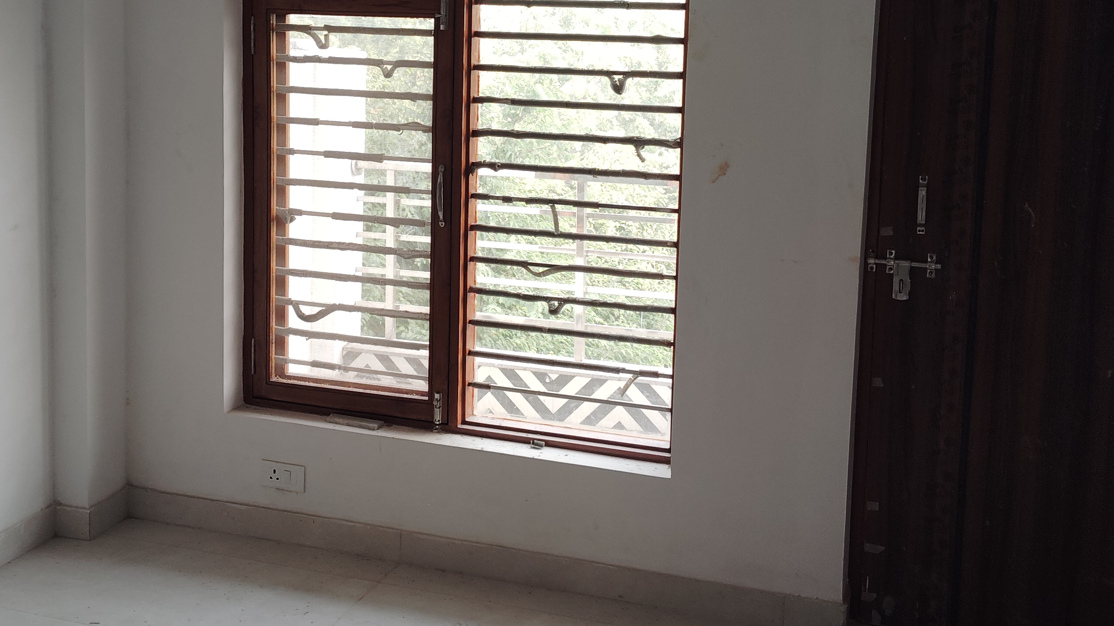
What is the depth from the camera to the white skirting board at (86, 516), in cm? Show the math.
Edge pixels: (53, 526), (128, 507)
True size across the view: about 26.0 cm
Size in the image = sqrt((128 - 53)^2 + (526 - 507)^2) = 77 px
Focal length: about 1440 px
Depth = focal length * true size / size in the image = 1440 * 26.0 / 77 = 486.2 cm
